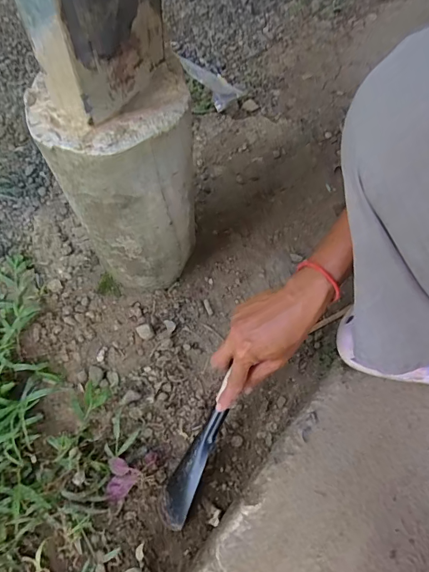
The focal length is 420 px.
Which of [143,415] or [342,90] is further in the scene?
[342,90]

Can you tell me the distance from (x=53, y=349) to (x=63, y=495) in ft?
0.637

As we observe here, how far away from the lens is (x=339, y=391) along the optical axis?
529 mm

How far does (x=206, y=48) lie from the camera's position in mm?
912

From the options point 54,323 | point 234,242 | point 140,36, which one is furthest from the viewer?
point 234,242

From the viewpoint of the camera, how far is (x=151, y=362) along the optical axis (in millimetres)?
605

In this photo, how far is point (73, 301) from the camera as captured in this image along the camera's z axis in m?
0.633

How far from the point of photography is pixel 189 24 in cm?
93.2

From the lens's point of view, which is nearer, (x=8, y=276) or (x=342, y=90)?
(x=8, y=276)

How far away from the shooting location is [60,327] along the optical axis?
2.009ft

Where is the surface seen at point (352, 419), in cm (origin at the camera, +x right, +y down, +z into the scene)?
(16.8, 16.2, 51.4)

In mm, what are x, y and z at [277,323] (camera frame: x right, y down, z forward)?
(65, 39, 436)

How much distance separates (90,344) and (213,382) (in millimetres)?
186

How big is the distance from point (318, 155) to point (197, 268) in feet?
1.052

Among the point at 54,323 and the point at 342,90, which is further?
the point at 342,90

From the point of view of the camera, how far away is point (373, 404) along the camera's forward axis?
20.59 inches

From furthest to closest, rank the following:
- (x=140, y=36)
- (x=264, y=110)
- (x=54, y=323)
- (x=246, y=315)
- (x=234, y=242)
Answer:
(x=264, y=110) → (x=234, y=242) → (x=54, y=323) → (x=246, y=315) → (x=140, y=36)

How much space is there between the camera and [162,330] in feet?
2.027

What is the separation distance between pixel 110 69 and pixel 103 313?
1.226 feet

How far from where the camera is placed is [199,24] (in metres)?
0.938

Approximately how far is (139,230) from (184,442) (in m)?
0.298

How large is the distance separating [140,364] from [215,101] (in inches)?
21.05

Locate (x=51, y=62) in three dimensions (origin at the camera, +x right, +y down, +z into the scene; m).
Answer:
(-0.124, -0.171, 0.319)
